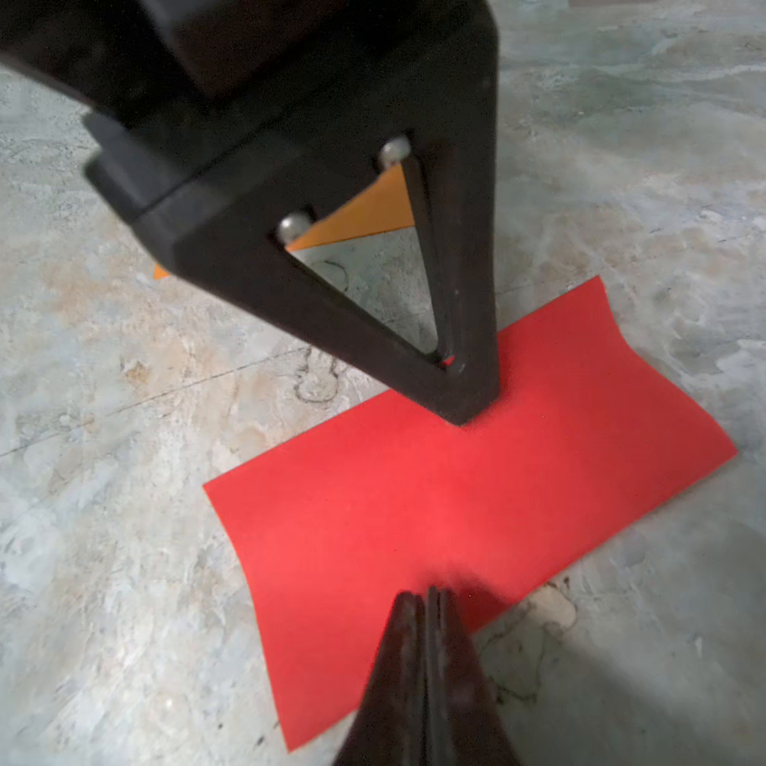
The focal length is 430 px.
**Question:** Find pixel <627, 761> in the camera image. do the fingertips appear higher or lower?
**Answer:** The fingertips are higher in the camera image.

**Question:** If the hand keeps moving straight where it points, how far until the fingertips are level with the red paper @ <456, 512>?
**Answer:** Around 21 mm to go.

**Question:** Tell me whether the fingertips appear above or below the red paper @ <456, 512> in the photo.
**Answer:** The fingertips appear below the red paper @ <456, 512> in the photo.

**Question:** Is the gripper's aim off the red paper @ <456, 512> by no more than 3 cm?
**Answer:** Yes

